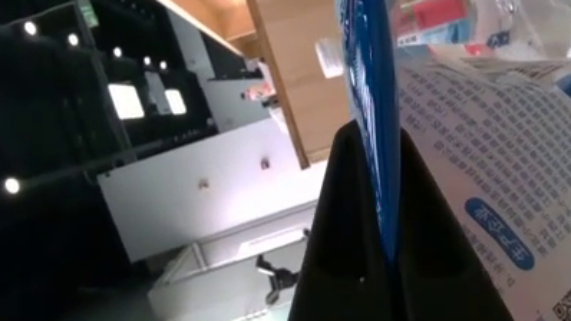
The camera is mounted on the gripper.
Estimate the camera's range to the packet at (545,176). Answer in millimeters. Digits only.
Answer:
131
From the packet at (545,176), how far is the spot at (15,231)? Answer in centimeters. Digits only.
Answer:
457.3
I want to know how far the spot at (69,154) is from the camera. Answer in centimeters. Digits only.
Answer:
487.6
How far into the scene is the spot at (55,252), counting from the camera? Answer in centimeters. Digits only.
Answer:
442.2
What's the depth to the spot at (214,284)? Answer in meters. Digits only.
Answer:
4.396
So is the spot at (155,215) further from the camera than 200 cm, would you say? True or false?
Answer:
true
